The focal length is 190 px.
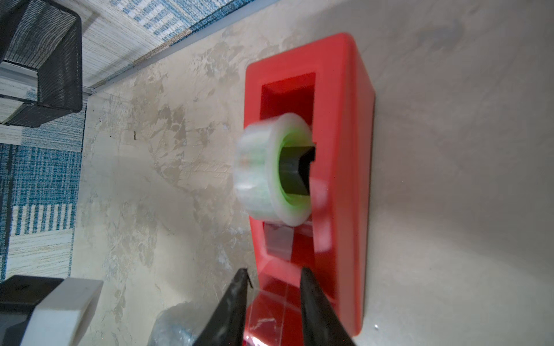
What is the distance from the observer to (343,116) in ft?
0.273

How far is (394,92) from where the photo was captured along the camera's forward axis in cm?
12.7

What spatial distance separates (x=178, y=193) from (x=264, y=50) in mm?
195

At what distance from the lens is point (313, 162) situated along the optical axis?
0.284 ft

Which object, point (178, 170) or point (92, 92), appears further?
point (92, 92)

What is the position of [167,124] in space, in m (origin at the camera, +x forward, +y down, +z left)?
(0.286, -0.065, 0.156)

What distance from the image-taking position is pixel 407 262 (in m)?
0.119

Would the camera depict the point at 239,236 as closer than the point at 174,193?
Yes

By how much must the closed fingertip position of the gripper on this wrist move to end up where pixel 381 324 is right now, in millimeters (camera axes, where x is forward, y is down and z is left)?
(30, 41, -68)

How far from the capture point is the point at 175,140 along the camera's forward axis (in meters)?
0.271

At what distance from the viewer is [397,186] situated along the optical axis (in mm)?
124

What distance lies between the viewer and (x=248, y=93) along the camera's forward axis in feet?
0.365

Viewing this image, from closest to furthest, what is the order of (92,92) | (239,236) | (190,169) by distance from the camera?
1. (239,236)
2. (190,169)
3. (92,92)

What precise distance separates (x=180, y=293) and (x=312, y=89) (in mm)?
272

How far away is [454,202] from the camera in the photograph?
10.8cm

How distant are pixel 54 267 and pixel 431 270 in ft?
2.811

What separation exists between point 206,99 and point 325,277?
22.3 centimetres

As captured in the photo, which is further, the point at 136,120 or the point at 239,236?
the point at 136,120

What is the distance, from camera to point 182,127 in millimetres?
264

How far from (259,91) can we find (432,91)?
0.341 ft

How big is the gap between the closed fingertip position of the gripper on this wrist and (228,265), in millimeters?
124

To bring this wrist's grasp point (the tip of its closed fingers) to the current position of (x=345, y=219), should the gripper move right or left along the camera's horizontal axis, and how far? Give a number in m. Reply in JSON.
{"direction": "right", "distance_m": 0.033}

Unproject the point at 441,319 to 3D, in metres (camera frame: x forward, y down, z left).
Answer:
(0.109, 0.078, -0.095)

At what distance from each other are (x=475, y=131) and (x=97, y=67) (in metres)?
0.638

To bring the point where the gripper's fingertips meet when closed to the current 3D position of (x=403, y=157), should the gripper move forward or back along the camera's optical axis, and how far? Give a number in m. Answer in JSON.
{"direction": "forward", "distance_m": 0.028}

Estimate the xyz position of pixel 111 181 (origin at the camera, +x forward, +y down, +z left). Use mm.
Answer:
(397, 19, 333)

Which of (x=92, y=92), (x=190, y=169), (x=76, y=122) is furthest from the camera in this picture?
(x=76, y=122)
